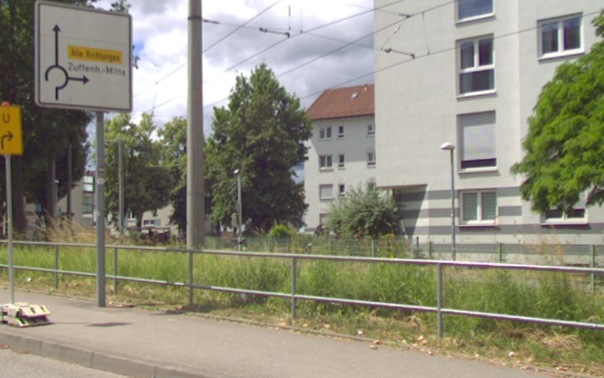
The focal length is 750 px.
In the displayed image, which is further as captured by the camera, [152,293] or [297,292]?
[152,293]

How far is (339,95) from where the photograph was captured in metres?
76.7

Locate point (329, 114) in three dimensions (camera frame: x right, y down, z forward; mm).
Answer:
(2408, -6925, 72170)

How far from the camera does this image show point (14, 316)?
29.3 ft

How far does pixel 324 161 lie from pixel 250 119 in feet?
65.4

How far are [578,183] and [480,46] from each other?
1120 centimetres

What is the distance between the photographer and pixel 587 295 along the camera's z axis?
8.07 metres

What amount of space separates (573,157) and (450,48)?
11.0 metres

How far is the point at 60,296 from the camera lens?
1236cm

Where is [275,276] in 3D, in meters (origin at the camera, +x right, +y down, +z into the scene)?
(-0.41, 1.28, 11.16)

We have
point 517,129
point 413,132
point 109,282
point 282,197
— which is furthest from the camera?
point 282,197

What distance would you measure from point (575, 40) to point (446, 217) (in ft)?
26.5

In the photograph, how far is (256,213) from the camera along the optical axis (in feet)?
167

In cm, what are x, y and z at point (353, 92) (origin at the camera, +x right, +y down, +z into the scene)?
(502, -939, 7619)

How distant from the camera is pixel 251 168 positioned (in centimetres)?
5137

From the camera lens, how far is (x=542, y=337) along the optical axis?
27.1 feet

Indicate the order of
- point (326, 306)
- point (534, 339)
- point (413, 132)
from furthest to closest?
point (413, 132)
point (326, 306)
point (534, 339)

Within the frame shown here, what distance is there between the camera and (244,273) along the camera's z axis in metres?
11.2

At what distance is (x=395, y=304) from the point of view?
9.43 m

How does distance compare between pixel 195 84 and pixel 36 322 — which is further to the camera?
pixel 195 84

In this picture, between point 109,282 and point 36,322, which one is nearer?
point 36,322

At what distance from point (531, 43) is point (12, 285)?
1922 centimetres

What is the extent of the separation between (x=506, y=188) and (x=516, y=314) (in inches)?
763
